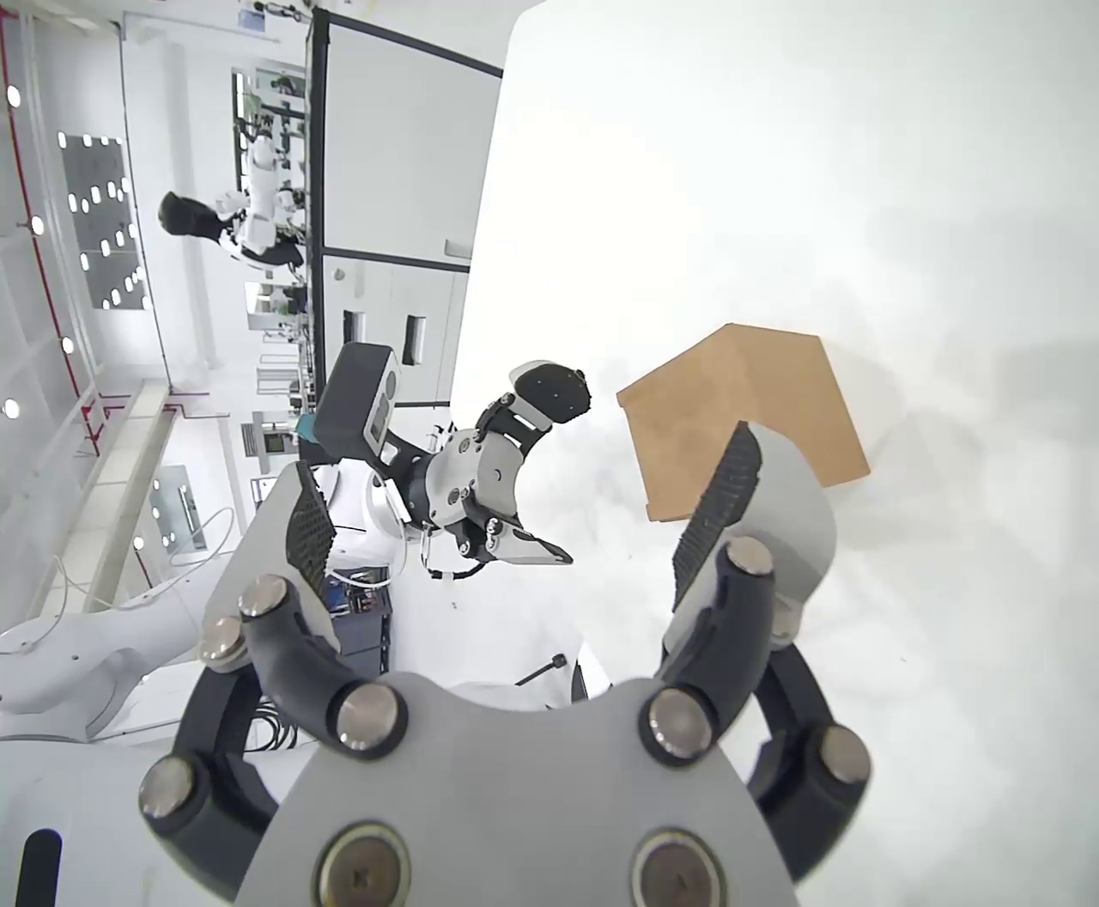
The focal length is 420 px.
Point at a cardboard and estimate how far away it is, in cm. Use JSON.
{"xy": [765, 376], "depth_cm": 18.2}
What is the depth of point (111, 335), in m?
4.99
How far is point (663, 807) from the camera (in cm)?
5.1
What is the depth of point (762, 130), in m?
0.24
